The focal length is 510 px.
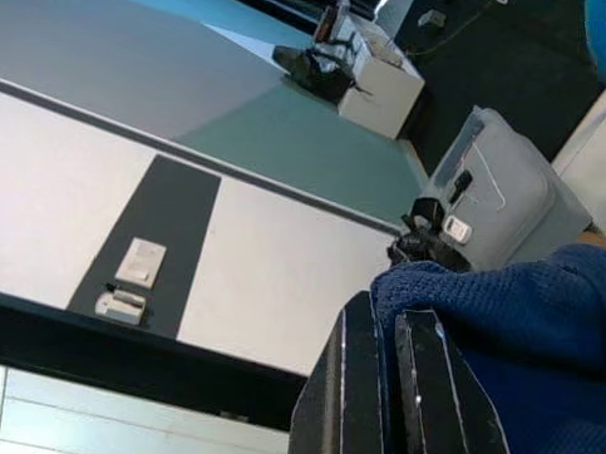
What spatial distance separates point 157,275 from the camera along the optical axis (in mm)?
1112

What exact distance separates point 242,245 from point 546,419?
1223 millimetres

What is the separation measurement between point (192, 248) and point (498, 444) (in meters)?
1.19

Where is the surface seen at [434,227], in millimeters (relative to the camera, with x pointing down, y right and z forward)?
(1, 346, 1315)

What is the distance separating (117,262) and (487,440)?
3.672 ft

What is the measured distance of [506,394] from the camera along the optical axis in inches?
3.73

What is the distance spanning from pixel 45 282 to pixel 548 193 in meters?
1.03

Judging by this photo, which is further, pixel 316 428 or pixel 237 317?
pixel 237 317

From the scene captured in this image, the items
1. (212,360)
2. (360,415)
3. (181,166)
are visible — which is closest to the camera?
(360,415)

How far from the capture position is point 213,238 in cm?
127.7

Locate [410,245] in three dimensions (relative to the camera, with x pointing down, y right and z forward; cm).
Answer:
(4.5, 26.9, 125.0)

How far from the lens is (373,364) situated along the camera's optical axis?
0.08 m

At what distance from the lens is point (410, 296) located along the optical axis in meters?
0.09

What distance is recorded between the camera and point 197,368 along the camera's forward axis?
3.260 feet

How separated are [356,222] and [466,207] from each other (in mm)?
414

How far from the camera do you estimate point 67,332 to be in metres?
0.96

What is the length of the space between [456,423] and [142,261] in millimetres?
1124

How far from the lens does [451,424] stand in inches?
2.62

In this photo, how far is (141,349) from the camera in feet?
3.20

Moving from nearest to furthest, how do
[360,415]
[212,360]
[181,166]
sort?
1. [360,415]
2. [212,360]
3. [181,166]

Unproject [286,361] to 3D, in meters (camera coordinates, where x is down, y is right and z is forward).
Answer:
(0.275, -0.033, 1.032)

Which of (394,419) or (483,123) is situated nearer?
(394,419)

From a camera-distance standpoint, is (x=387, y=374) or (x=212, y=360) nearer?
(x=387, y=374)
